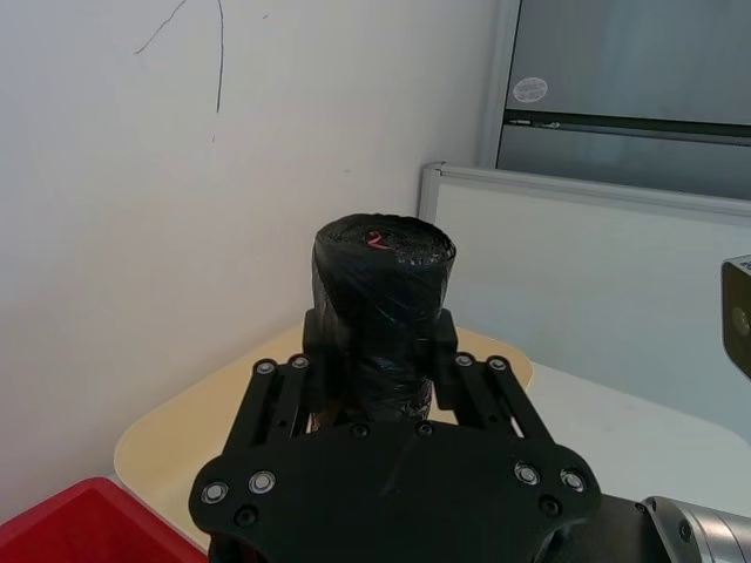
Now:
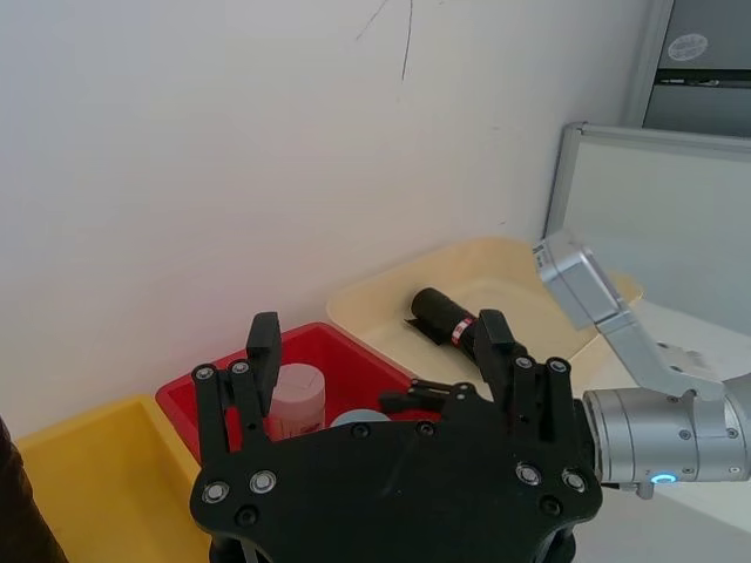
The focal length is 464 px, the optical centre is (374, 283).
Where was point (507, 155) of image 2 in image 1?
[363, 200]
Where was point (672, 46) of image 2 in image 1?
[517, 88]
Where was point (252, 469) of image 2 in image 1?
on the gripper
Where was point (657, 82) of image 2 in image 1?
[506, 122]
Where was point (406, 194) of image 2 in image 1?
[238, 257]
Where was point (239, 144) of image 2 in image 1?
out of view
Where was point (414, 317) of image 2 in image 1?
hidden
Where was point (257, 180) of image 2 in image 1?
out of view
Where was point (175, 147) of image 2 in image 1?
out of view
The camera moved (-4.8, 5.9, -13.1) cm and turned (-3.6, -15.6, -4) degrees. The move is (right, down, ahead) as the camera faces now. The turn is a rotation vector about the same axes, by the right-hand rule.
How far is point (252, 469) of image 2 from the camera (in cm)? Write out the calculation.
Same point in image 1: it moves with the camera, so can't triangulate
Estimated depth ~ 11.4 cm
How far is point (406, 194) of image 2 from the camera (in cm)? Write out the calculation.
Same point in image 1: (238, 257)
Lens distortion: small
With the camera's turn undone = (238, 257) rotated by (3.6, 15.6, 4) degrees = (371, 224)
Parallax in x = 371 - 406 = -35 px
Pixels from centre = 371 - 374 = -3 px
Depth = (focal length * move right - pixels from centre * move ahead) / parallax = (464 * (-4.8) - (-3) * (-13.1)) / (-35) = (-2227.2 - 39.3) / (-35) = -2266.5 / (-35) = 64.8 cm
